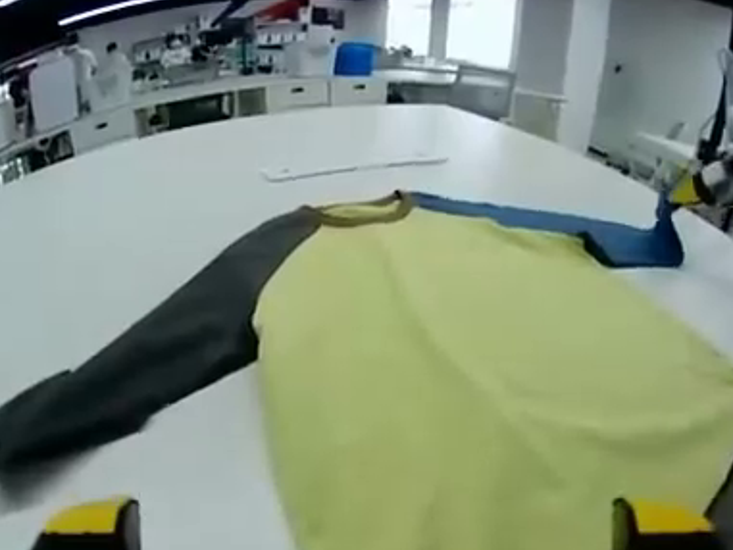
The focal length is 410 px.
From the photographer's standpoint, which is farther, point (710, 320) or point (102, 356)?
point (710, 320)

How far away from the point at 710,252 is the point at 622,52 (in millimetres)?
5120

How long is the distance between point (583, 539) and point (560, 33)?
4876 mm

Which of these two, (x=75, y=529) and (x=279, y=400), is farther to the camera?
(x=279, y=400)

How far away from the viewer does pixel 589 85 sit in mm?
3848

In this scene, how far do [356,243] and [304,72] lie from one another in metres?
2.45

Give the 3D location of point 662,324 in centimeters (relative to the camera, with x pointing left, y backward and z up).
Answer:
(-27.4, -30.1, -3.5)

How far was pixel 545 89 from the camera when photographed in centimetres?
397.2

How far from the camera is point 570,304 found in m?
0.32

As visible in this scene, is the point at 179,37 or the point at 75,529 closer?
the point at 75,529

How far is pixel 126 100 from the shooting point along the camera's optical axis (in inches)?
77.02

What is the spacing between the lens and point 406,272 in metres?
0.34

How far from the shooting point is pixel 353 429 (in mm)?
207

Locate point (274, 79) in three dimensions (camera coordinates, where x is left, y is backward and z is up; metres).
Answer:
(0.583, -2.349, 1.270)

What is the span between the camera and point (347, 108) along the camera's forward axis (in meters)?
1.13

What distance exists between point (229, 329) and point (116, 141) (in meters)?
2.28

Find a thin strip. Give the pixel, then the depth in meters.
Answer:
(326, 168), 0.604 meters

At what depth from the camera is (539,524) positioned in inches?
6.19
